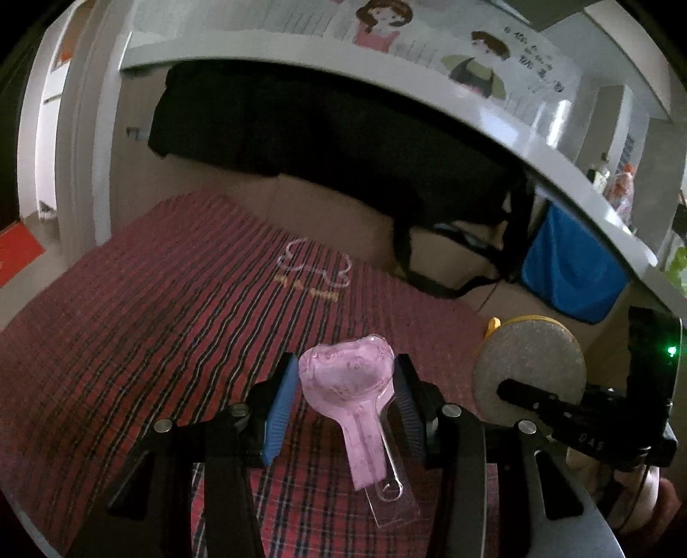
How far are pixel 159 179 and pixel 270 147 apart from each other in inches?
11.13

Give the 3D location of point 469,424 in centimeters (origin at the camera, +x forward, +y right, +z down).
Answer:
(6.6, 3.8, 4.0)

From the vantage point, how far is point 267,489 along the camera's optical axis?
0.452 feet

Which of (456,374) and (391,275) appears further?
(391,275)

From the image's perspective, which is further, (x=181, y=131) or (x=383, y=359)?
(x=181, y=131)

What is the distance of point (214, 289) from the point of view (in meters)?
0.271

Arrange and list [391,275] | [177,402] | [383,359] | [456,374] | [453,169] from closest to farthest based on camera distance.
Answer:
1. [383,359]
2. [177,402]
3. [456,374]
4. [453,169]
5. [391,275]

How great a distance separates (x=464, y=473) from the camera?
0.047m

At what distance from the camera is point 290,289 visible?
12.67 inches

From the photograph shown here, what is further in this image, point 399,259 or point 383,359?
point 399,259

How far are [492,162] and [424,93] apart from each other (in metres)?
0.144

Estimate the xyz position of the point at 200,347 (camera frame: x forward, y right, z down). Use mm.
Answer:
(208, -129, 52)

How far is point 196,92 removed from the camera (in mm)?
295

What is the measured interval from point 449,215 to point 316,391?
0.353m

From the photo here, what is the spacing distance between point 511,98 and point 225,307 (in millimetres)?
1083

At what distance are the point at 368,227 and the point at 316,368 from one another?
1.089 ft

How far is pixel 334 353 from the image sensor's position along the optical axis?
0.131 meters

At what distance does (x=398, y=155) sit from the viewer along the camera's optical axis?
33.2 centimetres

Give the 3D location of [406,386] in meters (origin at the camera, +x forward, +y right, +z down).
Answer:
(0.092, 0.023, 0.036)

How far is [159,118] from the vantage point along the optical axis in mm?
301

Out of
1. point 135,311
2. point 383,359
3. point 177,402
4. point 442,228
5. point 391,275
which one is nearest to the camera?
point 383,359

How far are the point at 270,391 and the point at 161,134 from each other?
47.6 cm

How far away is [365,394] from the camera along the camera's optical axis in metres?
0.124
